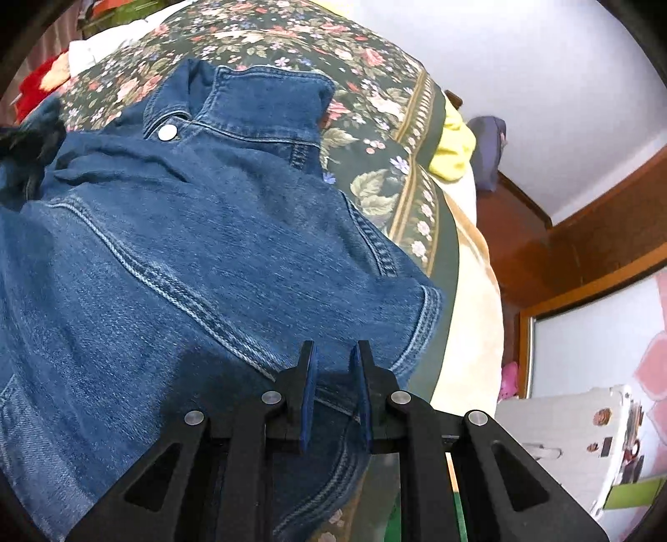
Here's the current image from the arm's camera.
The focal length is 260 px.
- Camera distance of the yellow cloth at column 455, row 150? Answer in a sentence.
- The scene depth at the yellow cloth at column 455, row 150 is 32.2 cm.
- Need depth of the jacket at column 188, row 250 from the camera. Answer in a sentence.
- The z-distance from the camera to the jacket at column 188, row 250 is 11.0 cm.
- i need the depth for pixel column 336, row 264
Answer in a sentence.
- Pixel column 336, row 264 lies at roughly 14.1 cm from the camera.
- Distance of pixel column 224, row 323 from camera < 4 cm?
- no
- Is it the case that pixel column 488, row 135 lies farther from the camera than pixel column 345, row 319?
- yes
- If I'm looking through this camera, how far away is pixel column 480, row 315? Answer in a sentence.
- The picture puts pixel column 480, row 315 at a depth of 19.8 cm.
